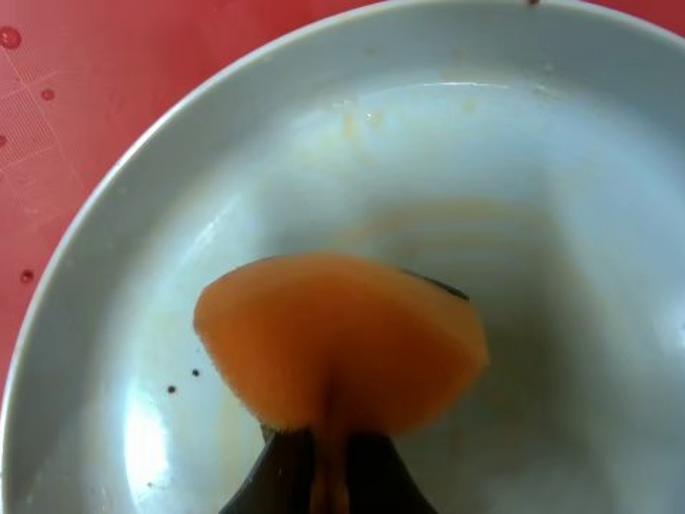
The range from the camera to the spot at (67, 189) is 9.6 cm.
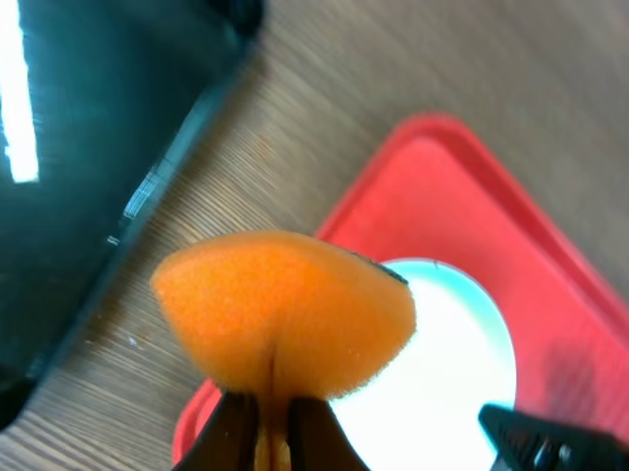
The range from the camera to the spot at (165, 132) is 24.1 cm.
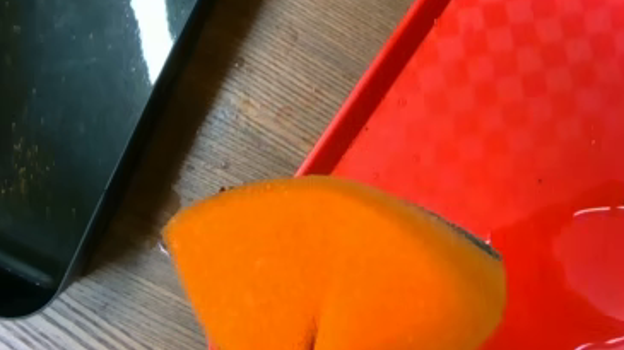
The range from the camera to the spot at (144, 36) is 28.2 cm.
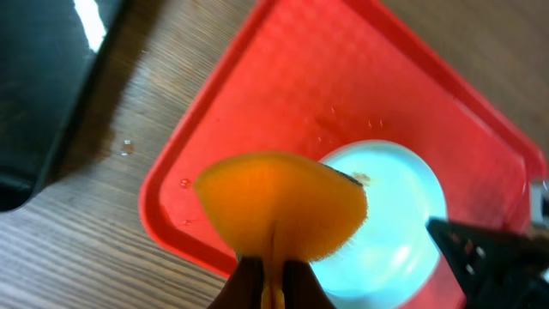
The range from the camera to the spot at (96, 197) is 23.9 cm.
